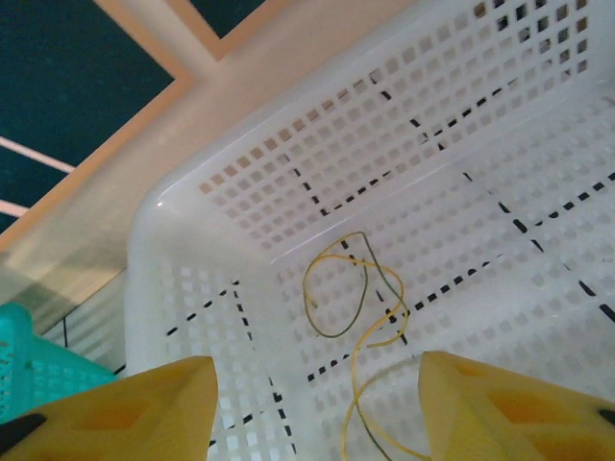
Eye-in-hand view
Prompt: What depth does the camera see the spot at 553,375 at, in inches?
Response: 7.8

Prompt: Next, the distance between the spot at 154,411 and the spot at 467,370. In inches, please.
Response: 2.4

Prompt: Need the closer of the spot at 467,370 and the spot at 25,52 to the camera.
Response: spot at 467,370

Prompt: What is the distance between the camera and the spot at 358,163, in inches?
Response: 10.5

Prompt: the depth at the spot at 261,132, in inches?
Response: 9.0

